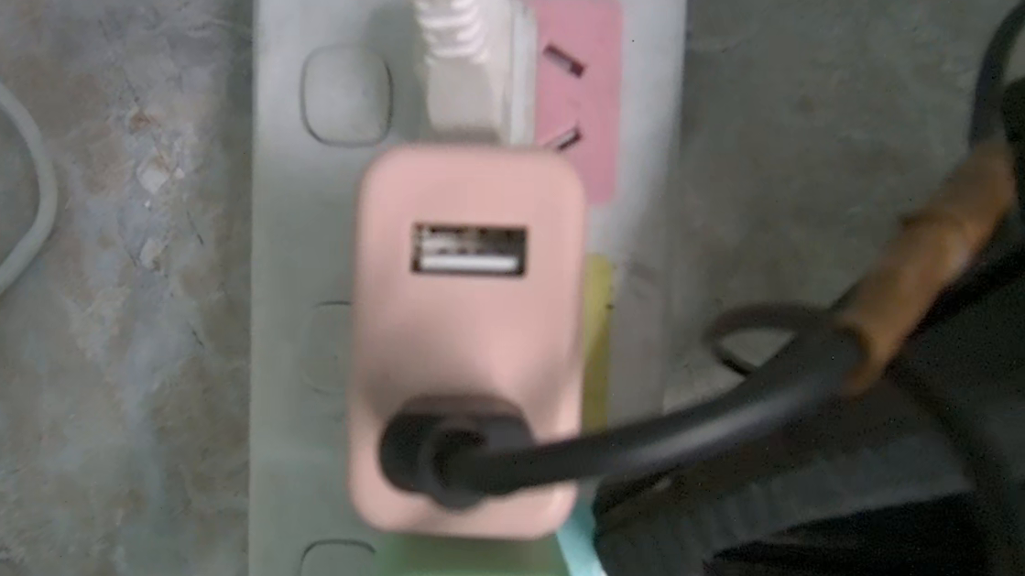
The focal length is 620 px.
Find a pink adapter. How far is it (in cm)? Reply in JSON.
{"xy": [472, 215], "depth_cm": 7.0}
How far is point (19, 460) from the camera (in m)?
0.15
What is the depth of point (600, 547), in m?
0.10
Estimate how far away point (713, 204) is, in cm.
13.7
